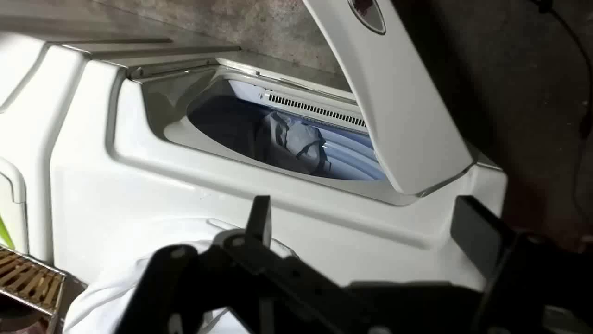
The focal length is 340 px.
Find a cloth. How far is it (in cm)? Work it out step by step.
Pixel: (289, 140)
Edge pixels: (257, 133), (324, 155)
Apparent size = sqrt((324 - 257)^2 + (155 - 133)^2) = 71 px
True size ≈ 21.8 cm
Distance = focal length * true size / apparent size = 340 * 21.8 / 71 = 104.4 cm
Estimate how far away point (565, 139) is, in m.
1.31
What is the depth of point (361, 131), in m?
0.91
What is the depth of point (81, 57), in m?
0.52
